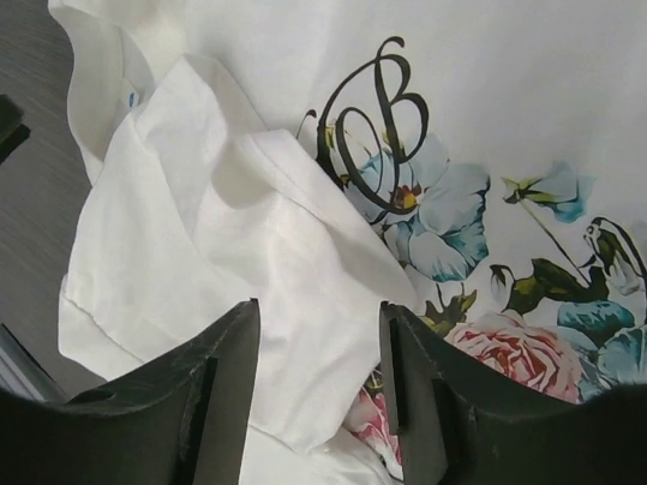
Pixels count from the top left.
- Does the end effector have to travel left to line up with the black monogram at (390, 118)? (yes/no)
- no
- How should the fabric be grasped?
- Gently pinch a raised fold.
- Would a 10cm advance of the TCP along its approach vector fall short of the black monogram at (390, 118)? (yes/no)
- no
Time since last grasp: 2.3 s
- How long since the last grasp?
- 2.3 s
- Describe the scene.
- A white cloth with a floral print and an ornate black letter lies on a dark grey surface, with part of the fabric bunched up or folded over. Blue and pink flowers with green leaves decorate the right side. Two dark gripper fingers reach in from the bottom edge.
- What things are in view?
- A white floral cloth with a black letter, a dark grey surface, black gripper fingers and a dark object at the left edge.
